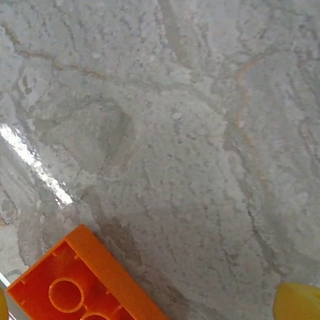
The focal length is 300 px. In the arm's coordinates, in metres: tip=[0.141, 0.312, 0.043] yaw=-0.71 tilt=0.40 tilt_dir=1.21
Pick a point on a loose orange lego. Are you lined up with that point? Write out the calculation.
Loose orange lego: at (98, 318)
Going straight down, the gripper lands at: (150, 267)
Offset right in the picture ≈ -0.018 m
Offset up in the picture ≈ -0.016 m
Picture right, in the arm's axes = (cos(yaw), sin(yaw)) = (cos(-0.71), sin(-0.71)) = (0.758, -0.652)
Picture up, in the arm's axes = (-sin(yaw), cos(yaw)) = (0.652, 0.758)
Move = offset right * picture right + offset up * picture up = -0.018 * (0.758, -0.652) + (-0.016) * (0.652, 0.758) = (-0.024, 0.000) m
Target = tip + move = (0.141, 0.312) + (-0.024, 0.000) = (0.117, 0.312) m
Length of the move = sqrt((-0.024)^2 + 0.000^2) = 0.024 m
Lined up (within 0.02 m)? 0.024 >= 0.02, so no
